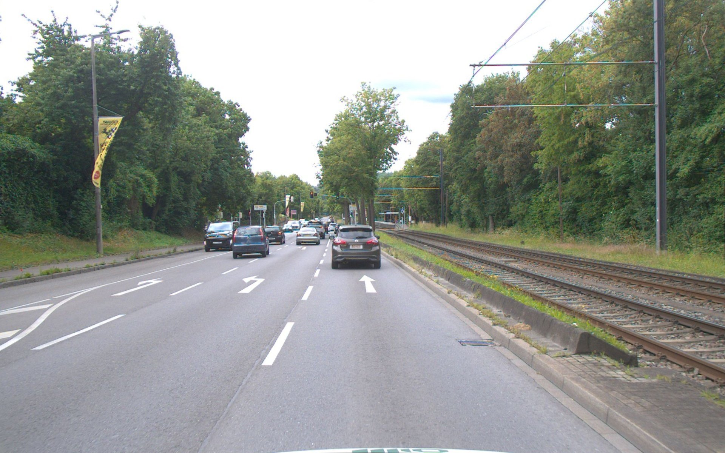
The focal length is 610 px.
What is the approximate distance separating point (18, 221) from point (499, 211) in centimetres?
3981

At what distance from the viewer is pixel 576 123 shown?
3228 cm

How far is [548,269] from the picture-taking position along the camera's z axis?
21606 mm

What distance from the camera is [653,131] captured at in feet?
87.8

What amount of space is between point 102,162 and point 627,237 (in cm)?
2713

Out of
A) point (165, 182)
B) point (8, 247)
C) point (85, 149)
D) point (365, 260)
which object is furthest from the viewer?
point (165, 182)

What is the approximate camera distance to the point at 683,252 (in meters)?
22.3

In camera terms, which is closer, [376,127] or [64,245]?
[64,245]

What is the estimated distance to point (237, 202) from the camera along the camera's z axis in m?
64.5

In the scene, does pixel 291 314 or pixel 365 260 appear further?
pixel 365 260

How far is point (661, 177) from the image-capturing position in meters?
24.2

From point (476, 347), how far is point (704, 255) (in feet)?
57.3

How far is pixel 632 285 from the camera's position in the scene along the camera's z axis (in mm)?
15709

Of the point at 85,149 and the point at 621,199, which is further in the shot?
the point at 85,149

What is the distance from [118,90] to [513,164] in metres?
27.9

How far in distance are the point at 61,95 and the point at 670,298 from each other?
3013 centimetres

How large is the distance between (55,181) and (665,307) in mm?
30250

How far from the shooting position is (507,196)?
54063 mm

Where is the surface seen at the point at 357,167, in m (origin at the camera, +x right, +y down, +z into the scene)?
(-1.16, -5.72, 65.64)

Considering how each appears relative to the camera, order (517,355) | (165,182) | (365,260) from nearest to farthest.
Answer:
(517,355) < (365,260) < (165,182)

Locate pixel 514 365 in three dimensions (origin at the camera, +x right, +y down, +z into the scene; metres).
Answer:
(1.62, 1.52, 6.80)

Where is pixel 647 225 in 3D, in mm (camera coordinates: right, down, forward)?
(13345, 150, 29218)

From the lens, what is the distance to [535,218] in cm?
4494
